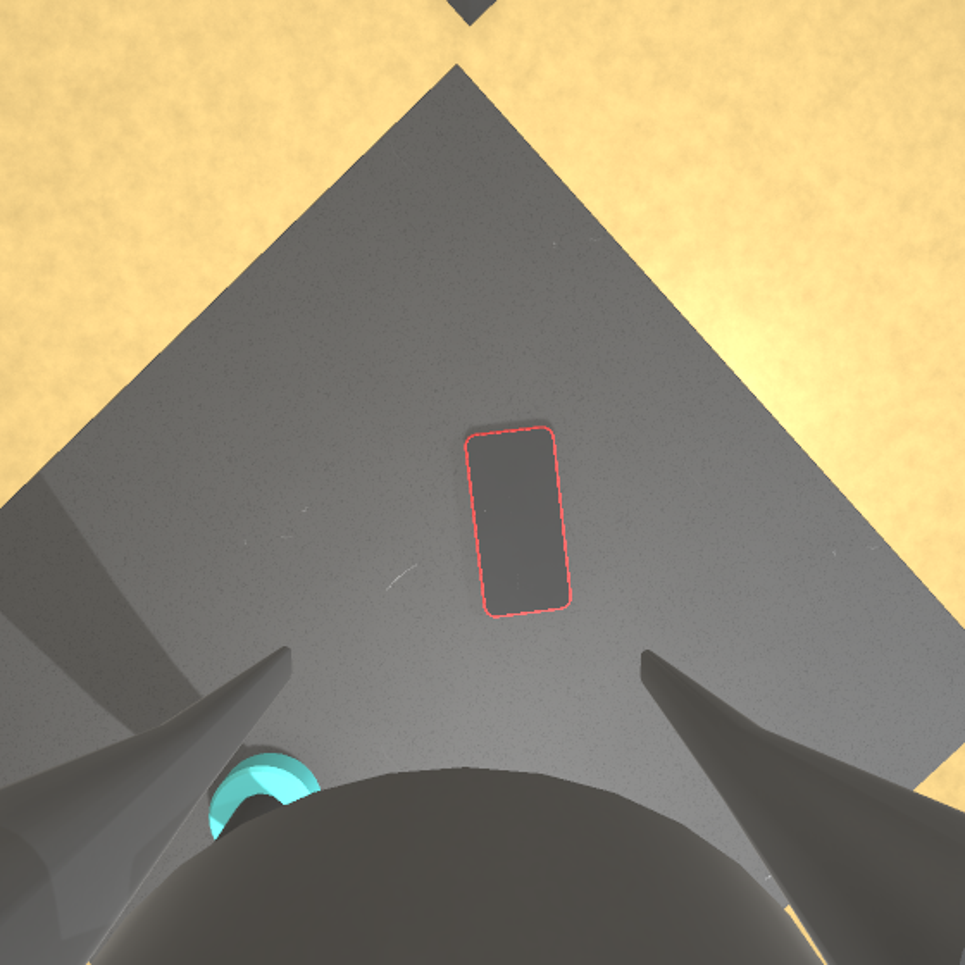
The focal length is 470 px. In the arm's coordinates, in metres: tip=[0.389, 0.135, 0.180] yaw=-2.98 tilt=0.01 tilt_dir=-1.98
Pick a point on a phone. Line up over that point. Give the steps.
Phone: at (517, 521)
Spot straight below the gripper: (468, 530)
Gap right in the image ≈ 0.041 m
Gap up in the image ≈ 0.011 m
Image right, in the arm's axes = (cos(yaw), sin(yaw)) = (cos(-2.98), sin(-2.98)) = (-0.987, -0.161)
Image up, in the arm's axes = (-sin(yaw), cos(yaw)) = (0.161, -0.987)
Move = gap right × image right + gap up × image up = 0.041 × (-0.987, -0.161) + 0.011 × (0.161, -0.987) = (-0.039, -0.017) m
New position = tip + move = (0.389, 0.135) + (-0.039, -0.017) = (0.350, 0.118) m
Length of the move = √((-0.039)² + (-0.017)²) = 0.043 m
Lined up already (within 0.02 m)? 0.043 ≥ 0.02, so no
